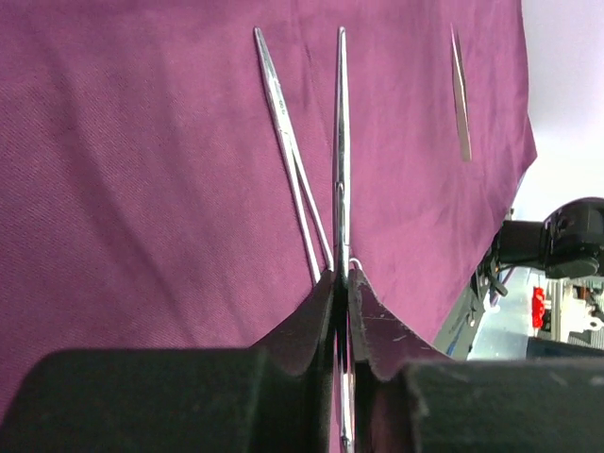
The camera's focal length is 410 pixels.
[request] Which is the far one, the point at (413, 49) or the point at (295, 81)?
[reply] The point at (413, 49)
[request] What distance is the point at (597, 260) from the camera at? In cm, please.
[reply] 43 centimetres
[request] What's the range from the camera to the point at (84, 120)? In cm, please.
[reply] 13 centimetres
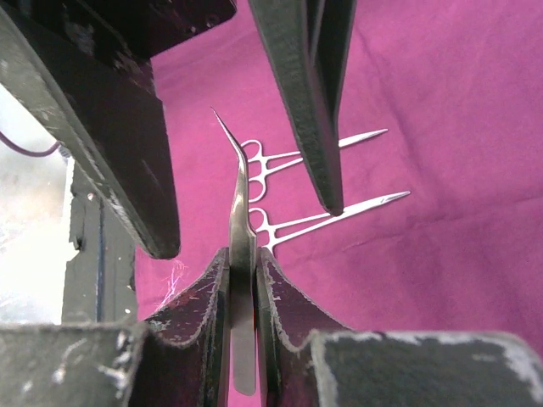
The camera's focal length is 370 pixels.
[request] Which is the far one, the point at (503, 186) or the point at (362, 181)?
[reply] The point at (362, 181)
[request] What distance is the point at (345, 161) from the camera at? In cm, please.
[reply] 35 centimetres
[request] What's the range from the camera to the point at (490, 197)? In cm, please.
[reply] 29 centimetres
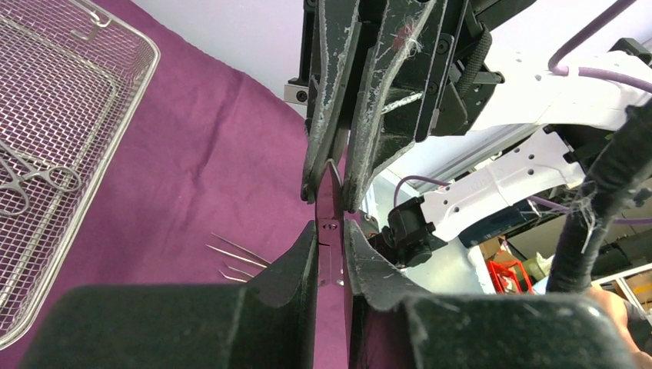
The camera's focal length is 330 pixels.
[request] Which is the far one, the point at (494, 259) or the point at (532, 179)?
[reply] The point at (494, 259)
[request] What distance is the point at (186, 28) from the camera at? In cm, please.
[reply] 57 centimetres
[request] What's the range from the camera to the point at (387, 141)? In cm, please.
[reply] 15 centimetres
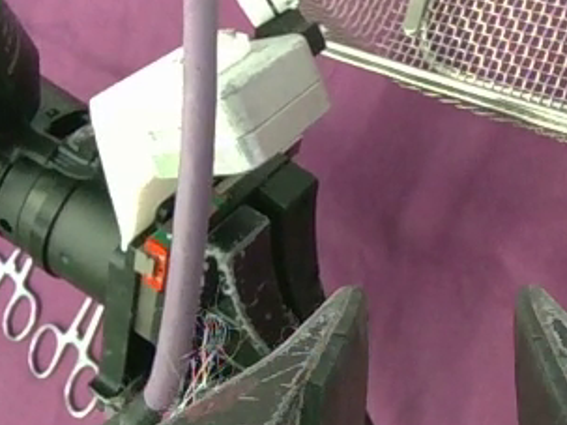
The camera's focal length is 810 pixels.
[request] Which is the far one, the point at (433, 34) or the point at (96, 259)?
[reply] The point at (433, 34)
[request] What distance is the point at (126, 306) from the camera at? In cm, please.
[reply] 27 centimetres
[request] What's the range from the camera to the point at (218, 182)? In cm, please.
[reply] 27 centimetres
